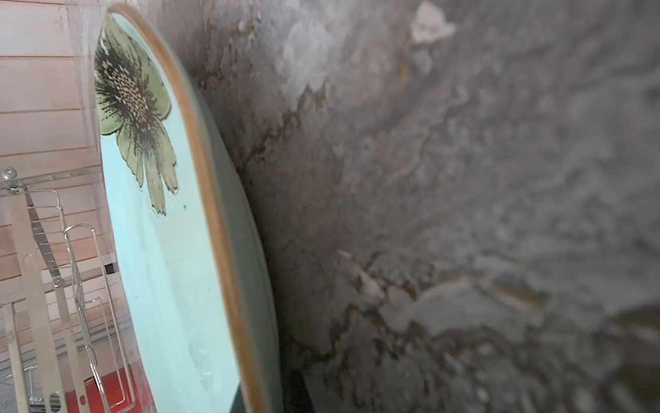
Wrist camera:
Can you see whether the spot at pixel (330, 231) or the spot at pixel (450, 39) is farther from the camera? The spot at pixel (330, 231)
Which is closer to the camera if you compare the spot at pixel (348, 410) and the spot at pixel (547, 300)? The spot at pixel (547, 300)
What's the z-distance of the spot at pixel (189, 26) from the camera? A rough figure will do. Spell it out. One hundred eleven millimetres
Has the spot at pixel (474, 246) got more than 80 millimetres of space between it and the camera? No
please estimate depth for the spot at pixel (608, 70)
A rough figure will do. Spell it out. Forty-one millimetres
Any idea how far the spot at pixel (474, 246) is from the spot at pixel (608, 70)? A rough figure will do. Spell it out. Twenty-five millimetres
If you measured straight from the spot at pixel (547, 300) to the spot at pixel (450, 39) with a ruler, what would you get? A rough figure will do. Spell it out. Thirty-five millimetres
